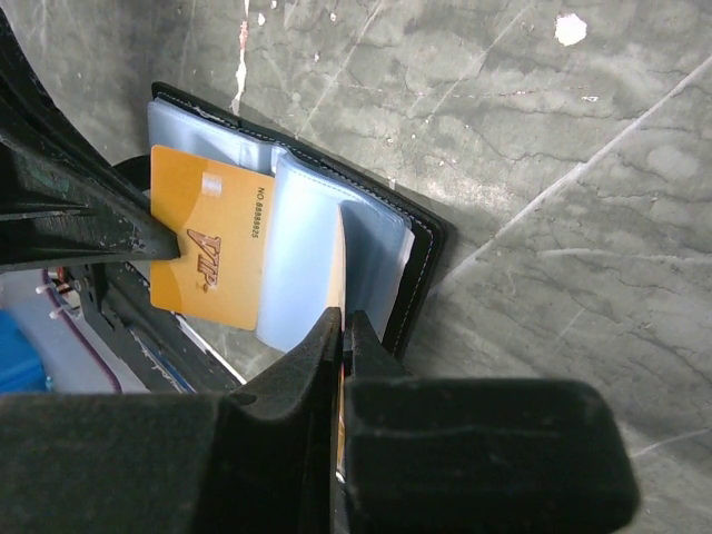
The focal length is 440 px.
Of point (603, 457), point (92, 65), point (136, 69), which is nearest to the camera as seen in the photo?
point (603, 457)

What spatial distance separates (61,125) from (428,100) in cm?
15.9

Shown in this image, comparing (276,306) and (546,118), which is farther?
(276,306)

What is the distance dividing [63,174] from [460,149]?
157 millimetres

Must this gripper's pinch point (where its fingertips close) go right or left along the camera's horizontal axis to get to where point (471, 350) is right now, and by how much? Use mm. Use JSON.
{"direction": "right", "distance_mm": 41}

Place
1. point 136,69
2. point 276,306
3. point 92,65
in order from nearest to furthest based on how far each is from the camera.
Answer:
point 276,306
point 136,69
point 92,65

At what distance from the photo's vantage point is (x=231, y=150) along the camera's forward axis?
0.593ft

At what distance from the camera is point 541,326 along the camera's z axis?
0.445ft

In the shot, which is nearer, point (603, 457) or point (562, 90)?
point (603, 457)

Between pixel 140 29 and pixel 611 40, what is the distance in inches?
8.31

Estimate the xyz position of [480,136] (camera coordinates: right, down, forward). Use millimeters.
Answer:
(34, -37, 127)

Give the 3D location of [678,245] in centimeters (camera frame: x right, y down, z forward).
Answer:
(7.7, -0.5, 10.6)

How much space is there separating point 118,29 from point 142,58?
0.078 ft

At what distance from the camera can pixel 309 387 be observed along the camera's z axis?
0.08 meters

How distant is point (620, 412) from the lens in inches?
5.08

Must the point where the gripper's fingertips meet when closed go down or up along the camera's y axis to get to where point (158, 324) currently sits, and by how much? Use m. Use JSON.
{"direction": "down", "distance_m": 0.028}

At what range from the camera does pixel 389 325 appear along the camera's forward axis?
0.546ft

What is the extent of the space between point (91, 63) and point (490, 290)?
263 mm

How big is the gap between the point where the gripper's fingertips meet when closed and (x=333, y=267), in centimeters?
3.0

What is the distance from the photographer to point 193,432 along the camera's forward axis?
3.2cm

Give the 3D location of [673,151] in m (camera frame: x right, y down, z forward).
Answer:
(0.072, -0.026, 0.101)

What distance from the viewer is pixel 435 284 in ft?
0.51

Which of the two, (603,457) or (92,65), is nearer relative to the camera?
(603,457)

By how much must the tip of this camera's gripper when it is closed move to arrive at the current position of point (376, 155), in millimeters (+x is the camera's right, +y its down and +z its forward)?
(7, -55, 3)

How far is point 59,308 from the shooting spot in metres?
0.45

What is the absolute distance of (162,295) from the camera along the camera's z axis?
21.3 cm
